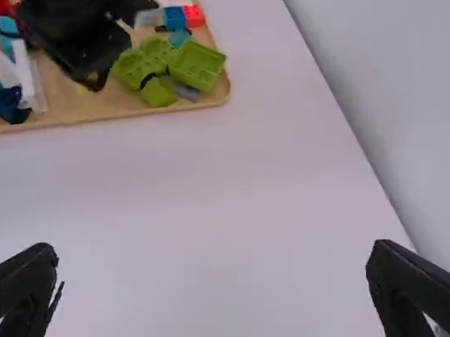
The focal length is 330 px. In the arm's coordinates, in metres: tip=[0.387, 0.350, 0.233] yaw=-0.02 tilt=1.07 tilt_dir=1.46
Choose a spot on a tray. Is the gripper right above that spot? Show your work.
Tray: at (73, 105)
Going straight down, the gripper lands at: (168, 335)
Offset right in the picture ≈ -0.144 m
Offset up in the picture ≈ 0.258 m
Picture right, in the arm's axes = (cos(yaw), sin(yaw)) = (cos(-0.02), sin(-0.02)) = (1.000, -0.020)
Picture up, in the arm's axes = (-sin(yaw), cos(yaw)) = (0.020, 1.000)
Move = offset right × picture right + offset up × picture up = -0.144 × (1.000, -0.020) + 0.258 × (0.020, 1.000) = (-0.139, 0.261) m
Goal = tip + move = (0.387, 0.350) + (-0.139, 0.261) = (0.248, 0.611) m
Length of the move = √((-0.139)² + 0.261²) = 0.296 m
Lined up (within 0.02 m)? 0.296 ≥ 0.02, so no
